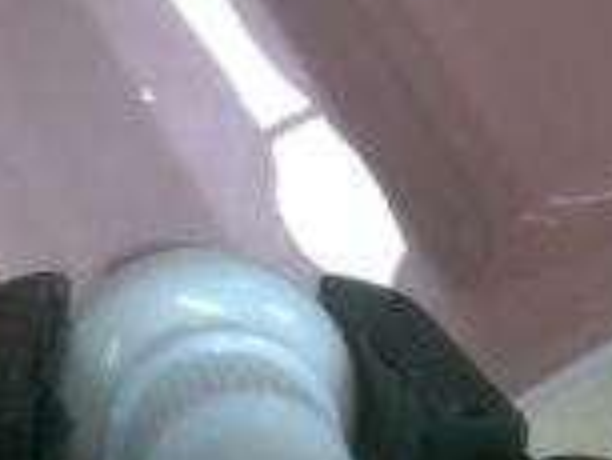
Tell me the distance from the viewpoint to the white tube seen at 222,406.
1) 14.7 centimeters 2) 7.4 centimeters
2
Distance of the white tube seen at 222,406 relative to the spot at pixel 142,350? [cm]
1.3 centimeters
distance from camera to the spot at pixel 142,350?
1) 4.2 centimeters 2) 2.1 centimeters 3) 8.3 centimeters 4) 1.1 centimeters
3
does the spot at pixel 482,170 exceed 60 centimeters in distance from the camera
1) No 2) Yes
1
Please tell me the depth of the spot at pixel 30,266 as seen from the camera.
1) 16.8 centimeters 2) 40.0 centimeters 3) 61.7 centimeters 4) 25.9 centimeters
4
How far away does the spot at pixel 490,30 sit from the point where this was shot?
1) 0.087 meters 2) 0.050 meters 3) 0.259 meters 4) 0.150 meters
3
